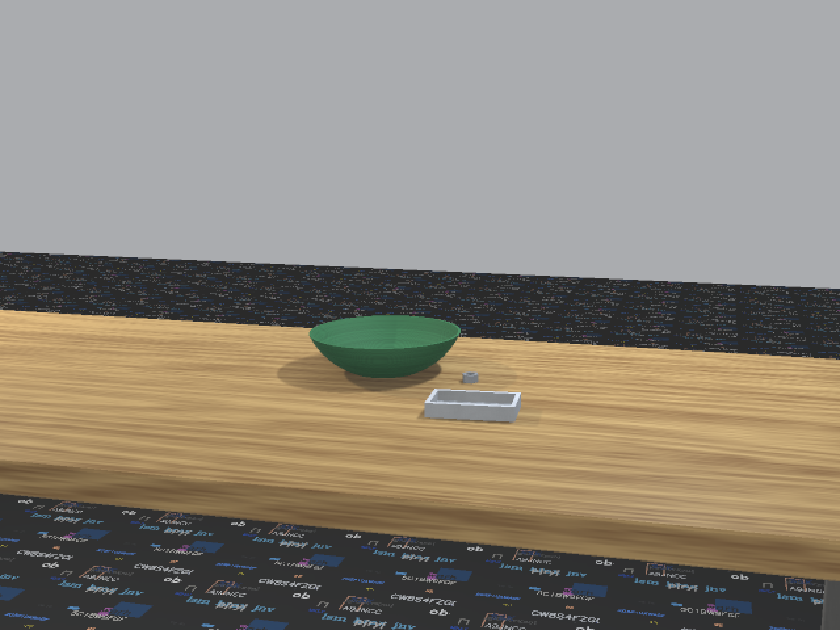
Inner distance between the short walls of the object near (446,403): 0.08 metres
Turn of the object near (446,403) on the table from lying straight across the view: 13°
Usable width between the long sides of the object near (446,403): 0.04 metres
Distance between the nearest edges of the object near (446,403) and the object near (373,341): 0.07 metres
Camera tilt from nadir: 78°
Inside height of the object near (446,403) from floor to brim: 0.01 metres
